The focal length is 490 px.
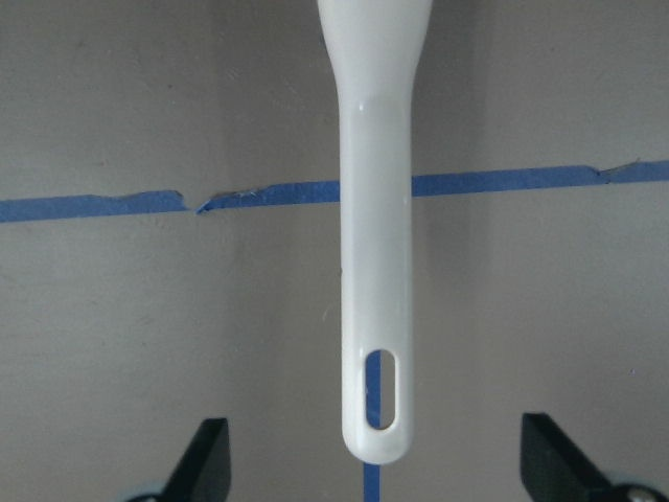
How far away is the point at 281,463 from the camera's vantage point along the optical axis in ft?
0.914

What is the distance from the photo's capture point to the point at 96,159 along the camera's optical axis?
20.7cm

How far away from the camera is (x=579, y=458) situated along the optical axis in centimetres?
11.8

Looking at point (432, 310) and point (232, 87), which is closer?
point (232, 87)

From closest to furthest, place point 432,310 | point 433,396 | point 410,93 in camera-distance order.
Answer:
1. point 410,93
2. point 432,310
3. point 433,396

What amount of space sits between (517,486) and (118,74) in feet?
1.029

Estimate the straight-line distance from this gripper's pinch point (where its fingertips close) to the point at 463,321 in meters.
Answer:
0.108

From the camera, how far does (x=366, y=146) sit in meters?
0.154

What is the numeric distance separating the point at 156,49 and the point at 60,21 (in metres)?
0.037

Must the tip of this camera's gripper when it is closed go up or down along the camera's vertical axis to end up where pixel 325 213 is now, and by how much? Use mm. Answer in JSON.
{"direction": "up", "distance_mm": 76}

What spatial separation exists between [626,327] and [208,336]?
0.725 ft

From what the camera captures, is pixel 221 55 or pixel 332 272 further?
pixel 332 272

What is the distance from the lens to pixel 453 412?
0.274m

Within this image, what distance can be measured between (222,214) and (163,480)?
0.165m

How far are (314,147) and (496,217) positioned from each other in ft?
0.302

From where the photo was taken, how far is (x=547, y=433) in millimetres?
130

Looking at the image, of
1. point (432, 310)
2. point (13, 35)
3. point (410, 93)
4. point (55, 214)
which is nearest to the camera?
point (410, 93)

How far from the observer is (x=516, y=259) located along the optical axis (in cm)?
24.0

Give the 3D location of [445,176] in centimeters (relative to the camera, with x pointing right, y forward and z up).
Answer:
(5.0, 22.1, 3.5)

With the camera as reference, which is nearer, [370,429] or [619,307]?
[370,429]

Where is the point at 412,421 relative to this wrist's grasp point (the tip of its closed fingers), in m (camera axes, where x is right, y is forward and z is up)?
(0.014, 0.005, 0.000)

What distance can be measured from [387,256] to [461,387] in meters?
0.144

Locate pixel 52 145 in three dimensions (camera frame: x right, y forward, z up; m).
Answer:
(-0.119, 0.203, 0.045)

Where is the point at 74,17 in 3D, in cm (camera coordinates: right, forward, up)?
(-10.1, 18.6, 9.1)

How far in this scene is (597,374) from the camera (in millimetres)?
271

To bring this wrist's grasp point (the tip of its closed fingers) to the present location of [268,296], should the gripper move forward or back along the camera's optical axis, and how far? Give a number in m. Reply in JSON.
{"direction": "forward", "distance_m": 0.077}

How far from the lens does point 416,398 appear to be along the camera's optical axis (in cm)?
26.8
